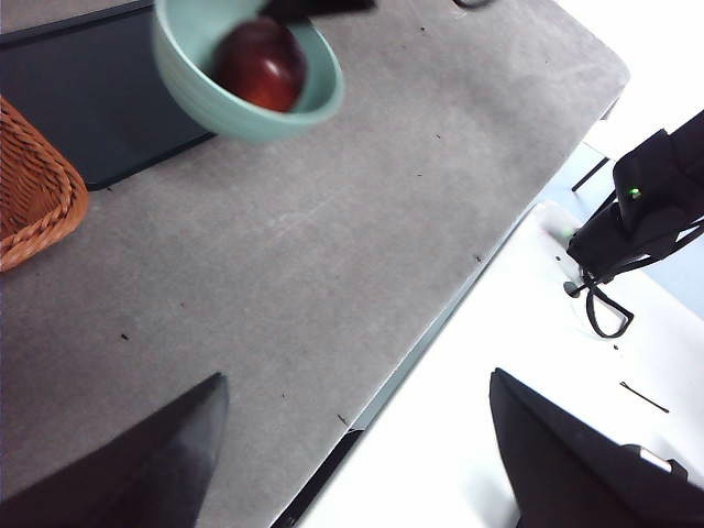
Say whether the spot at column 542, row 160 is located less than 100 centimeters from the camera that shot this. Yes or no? yes
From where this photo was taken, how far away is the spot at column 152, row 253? 37.2 centimeters
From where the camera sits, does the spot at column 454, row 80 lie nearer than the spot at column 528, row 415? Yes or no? no
